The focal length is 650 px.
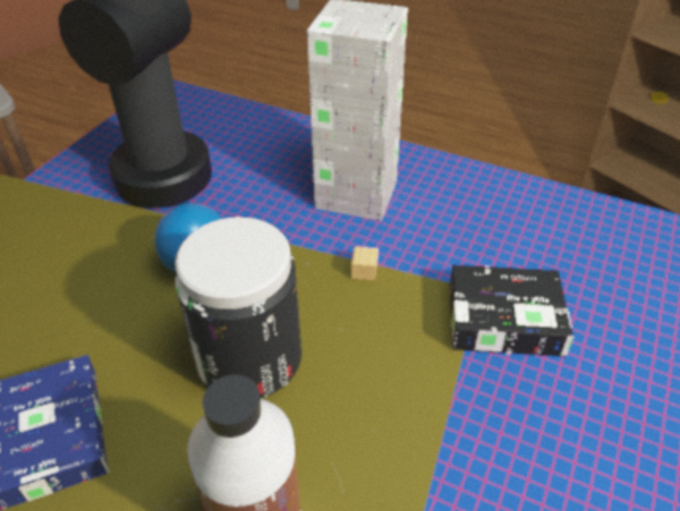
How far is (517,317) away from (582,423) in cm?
9.3

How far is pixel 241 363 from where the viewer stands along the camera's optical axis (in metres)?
0.473

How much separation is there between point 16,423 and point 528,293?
409 millimetres

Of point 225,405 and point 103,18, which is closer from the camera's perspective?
point 225,405

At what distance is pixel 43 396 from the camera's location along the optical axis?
49.2 centimetres

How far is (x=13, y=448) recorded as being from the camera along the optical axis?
462 mm

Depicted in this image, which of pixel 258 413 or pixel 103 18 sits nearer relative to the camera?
pixel 258 413

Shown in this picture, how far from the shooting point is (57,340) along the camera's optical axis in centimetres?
55.7

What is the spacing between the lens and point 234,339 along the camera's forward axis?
454 mm

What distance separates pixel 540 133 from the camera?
2318mm

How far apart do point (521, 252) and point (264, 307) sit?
0.966ft

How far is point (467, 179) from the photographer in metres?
0.709

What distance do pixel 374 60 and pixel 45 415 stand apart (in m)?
0.374

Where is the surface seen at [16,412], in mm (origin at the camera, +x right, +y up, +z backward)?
(-235, -113, -482)

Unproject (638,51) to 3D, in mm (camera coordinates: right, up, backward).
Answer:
(770, 526, -1639)

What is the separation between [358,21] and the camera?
547 mm
